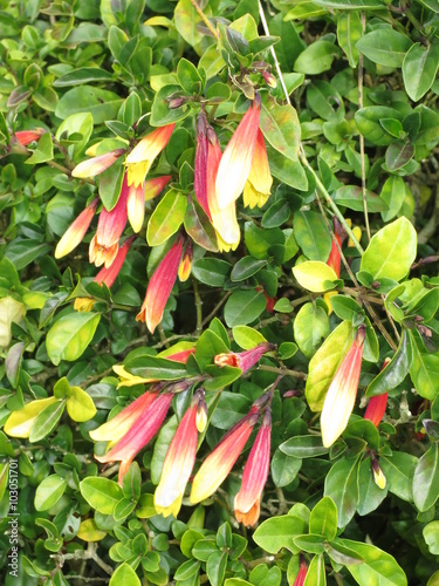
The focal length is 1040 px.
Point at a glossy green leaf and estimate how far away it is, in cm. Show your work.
Location: (391, 251)
Edges: (374, 278), (410, 222)
Apparent span = sqrt((410 - 374)^2 + (278 - 222)^2) = 67 px
True span: about 1.9 cm
Depth = focal length * true span / apparent span = 1040 * 1.9 / 67 = 29.5 cm
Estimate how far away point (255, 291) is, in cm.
32.2
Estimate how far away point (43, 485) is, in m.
0.322
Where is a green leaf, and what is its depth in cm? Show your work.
Location: (327, 363)
Edges: (309, 407), (347, 321)
Apparent span = sqrt((347 - 309)^2 + (407 - 321)^2) = 94 px
True span: about 2.6 cm
Depth = focal length * true span / apparent span = 1040 * 2.6 / 94 = 28.8 cm
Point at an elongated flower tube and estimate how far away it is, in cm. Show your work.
Location: (178, 463)
Edges: (164, 516), (198, 392)
Apparent span = sqrt((198 - 164)^2 + (516 - 392)^2) = 129 px
True span: about 3.4 cm
Depth = focal length * true span / apparent span = 1040 * 3.4 / 129 = 27.4 cm
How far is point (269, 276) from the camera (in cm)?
31.5
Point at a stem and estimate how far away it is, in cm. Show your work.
Location: (361, 135)
Edges: (363, 11), (368, 238)
Apparent span = sqrt((368 - 363)^2 + (238 - 11)^2) = 227 px
True span: about 7.5 cm
Depth = focal length * true span / apparent span = 1040 * 7.5 / 227 = 34.4 cm
